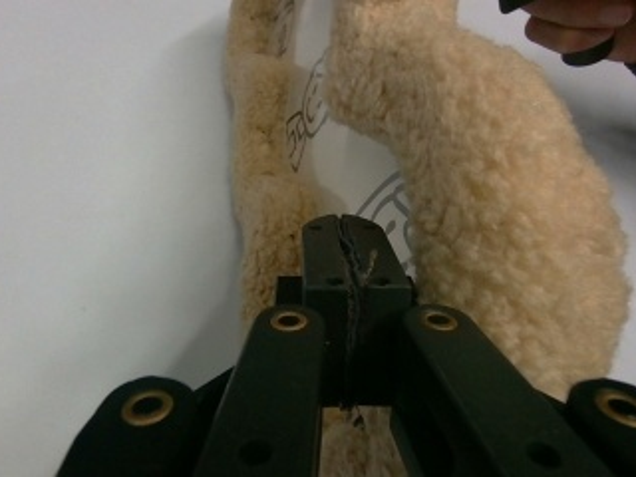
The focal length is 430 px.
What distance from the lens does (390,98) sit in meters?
0.120

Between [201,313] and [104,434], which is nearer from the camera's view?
[104,434]

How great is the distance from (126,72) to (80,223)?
115mm

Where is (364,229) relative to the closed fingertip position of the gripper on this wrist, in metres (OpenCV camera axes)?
(0.007, -0.009, 0.000)

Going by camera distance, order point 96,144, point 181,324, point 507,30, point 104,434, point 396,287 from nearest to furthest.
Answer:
point 104,434, point 396,287, point 181,324, point 96,144, point 507,30

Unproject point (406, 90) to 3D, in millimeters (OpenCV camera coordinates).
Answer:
(23, -39, 113)

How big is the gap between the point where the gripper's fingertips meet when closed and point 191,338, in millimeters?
87

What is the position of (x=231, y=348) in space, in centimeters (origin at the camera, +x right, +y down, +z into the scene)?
(-3.5, 4.4, 17.1)

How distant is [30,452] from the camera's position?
0.137 m

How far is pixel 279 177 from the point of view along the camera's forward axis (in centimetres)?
18.8

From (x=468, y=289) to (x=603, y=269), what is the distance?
0.094 feet

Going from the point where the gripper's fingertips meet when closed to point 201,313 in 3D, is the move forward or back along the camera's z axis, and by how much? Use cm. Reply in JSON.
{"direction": "forward", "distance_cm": 6.4}

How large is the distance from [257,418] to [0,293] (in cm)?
16.4

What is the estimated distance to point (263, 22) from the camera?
224mm

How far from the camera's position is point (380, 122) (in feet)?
0.410

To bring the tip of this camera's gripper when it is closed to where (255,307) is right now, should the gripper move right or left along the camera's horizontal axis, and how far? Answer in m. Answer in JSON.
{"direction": "left", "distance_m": 0.028}

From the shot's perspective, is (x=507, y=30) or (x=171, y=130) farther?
(x=507, y=30)

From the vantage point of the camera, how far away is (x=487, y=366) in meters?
0.064

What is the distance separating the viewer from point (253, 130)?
0.201 m

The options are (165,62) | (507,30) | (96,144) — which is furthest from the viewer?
(507,30)

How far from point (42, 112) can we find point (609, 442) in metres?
0.269

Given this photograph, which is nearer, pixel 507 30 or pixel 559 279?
pixel 559 279

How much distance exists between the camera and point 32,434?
0.461ft

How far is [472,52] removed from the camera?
107 millimetres

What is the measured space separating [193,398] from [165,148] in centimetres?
19.3

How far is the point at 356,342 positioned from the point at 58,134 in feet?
0.690

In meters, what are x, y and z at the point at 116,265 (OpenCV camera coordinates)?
(-0.088, 0.012, 0.182)
